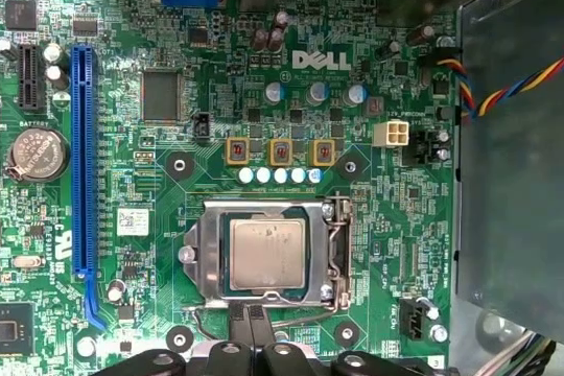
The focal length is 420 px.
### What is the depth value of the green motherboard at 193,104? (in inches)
7.0 inches

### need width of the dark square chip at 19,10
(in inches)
0.5 inches

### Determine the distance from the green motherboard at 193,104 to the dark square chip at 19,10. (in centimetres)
8.0 centimetres

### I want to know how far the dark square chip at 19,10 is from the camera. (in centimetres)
16.8 centimetres

